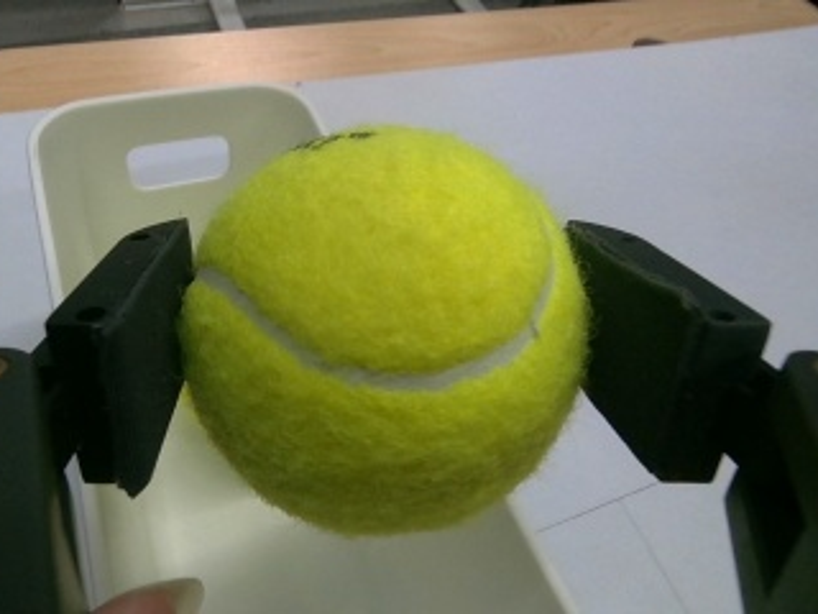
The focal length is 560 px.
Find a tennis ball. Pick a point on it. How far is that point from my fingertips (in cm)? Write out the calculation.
Where the fingertips would meet: pixel (364, 283), depth ~ 10.8 cm
Tennis ball: pixel (382, 326), depth ~ 6.2 cm
Forward = object depth - fingertip depth = 6.2 - 10.8 = -4.6 cm
Right of the fingertips ~ 0.0 cm
Down from the fingertips ~ 0.7 cm
Straight-line distance = sqrt(forward**2 + right**2 + down**2) = sqrt((-4.6)**2 + 0.0**2 + 0.7**2) = 4.7 cm
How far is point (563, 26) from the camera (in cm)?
50.7
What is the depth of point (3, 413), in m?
0.06
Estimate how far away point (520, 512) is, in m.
0.13
